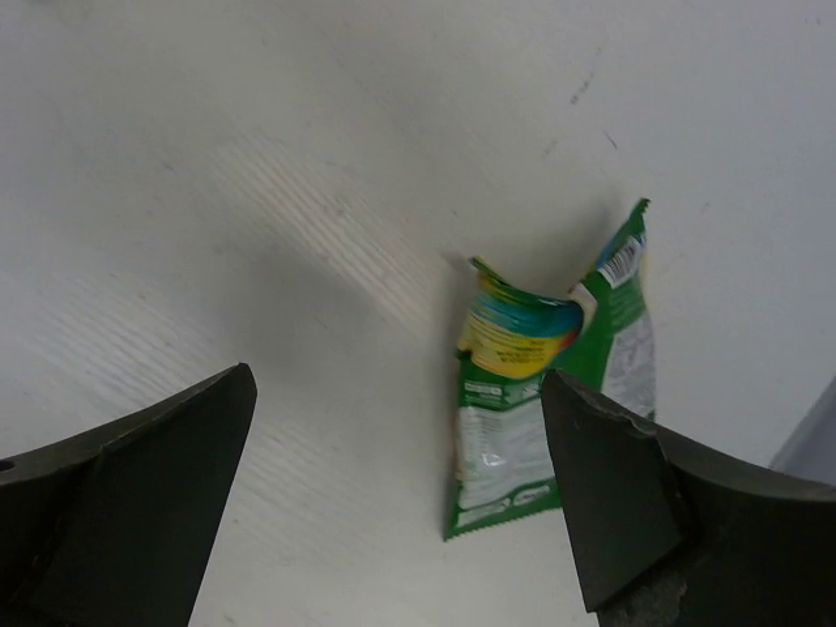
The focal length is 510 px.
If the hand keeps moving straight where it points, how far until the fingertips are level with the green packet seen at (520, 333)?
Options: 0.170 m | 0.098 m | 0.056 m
0.056 m
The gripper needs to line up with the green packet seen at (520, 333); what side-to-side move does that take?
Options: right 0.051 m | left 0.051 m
right 0.051 m
